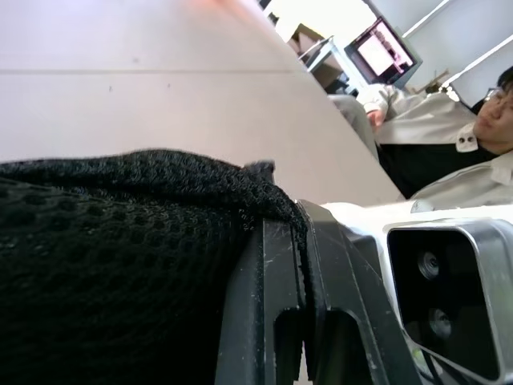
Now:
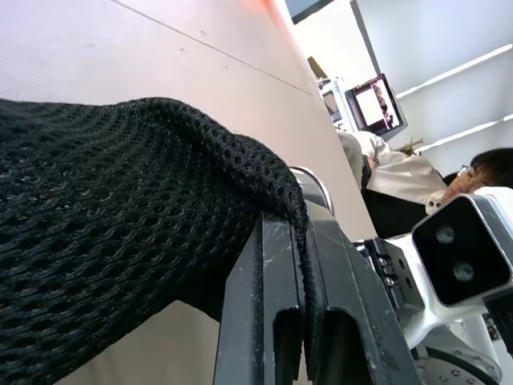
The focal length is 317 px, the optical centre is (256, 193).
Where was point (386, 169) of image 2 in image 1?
[404, 117]
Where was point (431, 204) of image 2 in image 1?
[462, 140]
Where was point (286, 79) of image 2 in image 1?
[253, 68]
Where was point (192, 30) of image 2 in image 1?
[122, 63]
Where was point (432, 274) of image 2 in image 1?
hidden
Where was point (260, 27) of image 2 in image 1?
[211, 25]
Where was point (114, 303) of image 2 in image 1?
on the gripper
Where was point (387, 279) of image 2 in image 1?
hidden
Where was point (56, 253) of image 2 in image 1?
on the gripper
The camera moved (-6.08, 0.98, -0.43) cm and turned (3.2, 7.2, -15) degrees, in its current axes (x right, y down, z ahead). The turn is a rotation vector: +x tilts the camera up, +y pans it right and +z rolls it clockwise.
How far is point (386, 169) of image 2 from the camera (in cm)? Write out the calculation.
In image 1: (404, 117)
Lens distortion: small
Corrected for the turn = (404, 117) rotated by (-3.2, -7.2, 15) degrees = (369, 172)
Shift in x = 369 − 386 = -17 px
Pixels from centre = 369 − 256 = 113 px
Depth = (focal length × move right − pixels from centre × move ahead) ÷ shift = (317 × (-6.08) − 113 × (-0.43)) ÷ (-17) = (-1927.36 − (-48.59)) ÷ (-17) = -1878.77 ÷ (-17) = 110.5 cm
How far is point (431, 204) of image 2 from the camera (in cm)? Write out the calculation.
In image 1: (462, 140)
Lens distortion: small
Corrected for the turn = (462, 140) rotated by (-3.2, -7.2, 15) degrees = (413, 207)
Shift in x = 413 − 431 = -18 px
Pixels from centre = 413 − 256 = 157 px
Depth = (focal length × move right − pixels from centre × move ahead) ÷ shift = (317 × (-6.08) − 157 × (-0.43)) ÷ (-18) = (-1927.36 − (-67.51)) ÷ (-18) = -1859.85 ÷ (-18) = 103.3 cm
